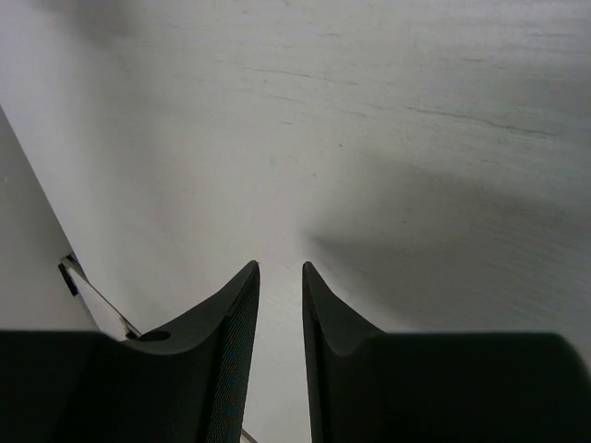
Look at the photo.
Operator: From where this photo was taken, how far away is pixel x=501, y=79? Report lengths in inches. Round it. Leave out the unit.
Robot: 4
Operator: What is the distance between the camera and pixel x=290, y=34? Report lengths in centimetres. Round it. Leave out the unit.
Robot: 13
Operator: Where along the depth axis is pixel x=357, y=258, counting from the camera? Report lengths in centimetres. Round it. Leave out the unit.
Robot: 16
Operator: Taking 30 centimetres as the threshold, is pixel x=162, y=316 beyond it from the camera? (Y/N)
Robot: Y
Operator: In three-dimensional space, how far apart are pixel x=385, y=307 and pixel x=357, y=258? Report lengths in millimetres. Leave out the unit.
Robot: 26
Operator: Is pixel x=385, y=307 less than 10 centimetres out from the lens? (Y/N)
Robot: N
